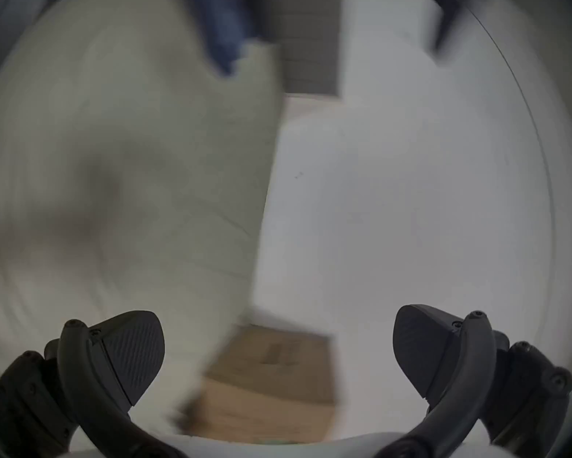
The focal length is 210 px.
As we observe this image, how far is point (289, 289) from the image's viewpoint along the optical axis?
3.709 ft

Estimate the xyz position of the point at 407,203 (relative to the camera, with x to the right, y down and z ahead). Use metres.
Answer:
(0.727, -0.141, 1.100)

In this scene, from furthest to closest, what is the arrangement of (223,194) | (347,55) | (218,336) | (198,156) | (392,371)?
1. (347,55)
2. (392,371)
3. (218,336)
4. (223,194)
5. (198,156)

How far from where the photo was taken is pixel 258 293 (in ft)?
3.78

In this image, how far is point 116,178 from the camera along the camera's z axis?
0.25 meters

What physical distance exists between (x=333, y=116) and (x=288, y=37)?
65.0cm

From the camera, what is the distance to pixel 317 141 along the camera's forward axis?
1248 mm

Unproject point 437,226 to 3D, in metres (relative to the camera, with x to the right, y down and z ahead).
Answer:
(0.912, 0.003, 1.045)

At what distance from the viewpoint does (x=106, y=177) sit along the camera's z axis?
0.23 meters

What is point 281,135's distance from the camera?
1289 millimetres

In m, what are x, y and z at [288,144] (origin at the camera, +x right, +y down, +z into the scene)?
(0.016, -0.548, 1.272)

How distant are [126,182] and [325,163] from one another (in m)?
1.12

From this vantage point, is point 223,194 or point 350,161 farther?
point 350,161

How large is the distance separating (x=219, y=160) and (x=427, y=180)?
1223 millimetres

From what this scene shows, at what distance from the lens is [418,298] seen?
3.267ft

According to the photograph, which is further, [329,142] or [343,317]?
[329,142]

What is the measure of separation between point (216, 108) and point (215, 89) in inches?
2.07

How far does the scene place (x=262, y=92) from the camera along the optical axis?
2.472 feet

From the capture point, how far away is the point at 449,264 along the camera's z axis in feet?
3.25

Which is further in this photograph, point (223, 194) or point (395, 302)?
point (395, 302)

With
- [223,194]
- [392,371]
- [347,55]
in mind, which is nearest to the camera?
[223,194]

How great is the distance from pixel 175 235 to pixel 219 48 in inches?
18.52

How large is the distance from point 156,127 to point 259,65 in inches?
22.63
